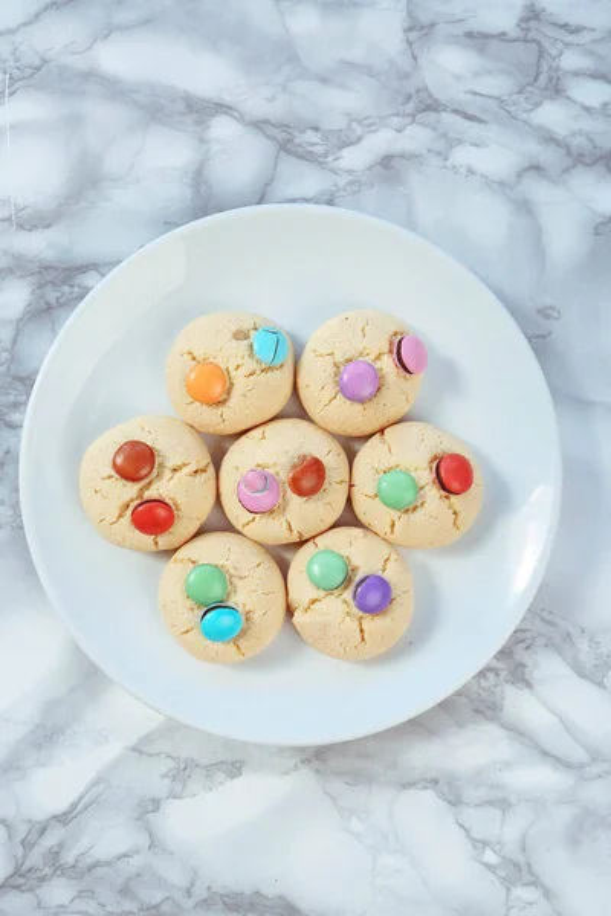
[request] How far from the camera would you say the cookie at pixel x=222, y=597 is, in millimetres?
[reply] Approx. 529mm
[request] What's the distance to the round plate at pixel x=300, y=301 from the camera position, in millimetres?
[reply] Approx. 551mm
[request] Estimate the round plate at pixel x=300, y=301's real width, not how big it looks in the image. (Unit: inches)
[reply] Approx. 7in
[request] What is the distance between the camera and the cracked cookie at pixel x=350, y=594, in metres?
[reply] Approx. 0.53m
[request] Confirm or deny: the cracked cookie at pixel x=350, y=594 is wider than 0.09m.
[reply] No
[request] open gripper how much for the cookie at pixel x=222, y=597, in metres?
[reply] Approx. 0.04m
